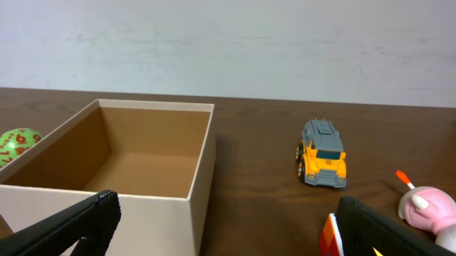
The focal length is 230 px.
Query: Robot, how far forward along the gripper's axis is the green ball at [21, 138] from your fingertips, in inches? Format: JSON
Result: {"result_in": 8.8}
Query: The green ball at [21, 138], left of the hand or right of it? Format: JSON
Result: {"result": "left"}
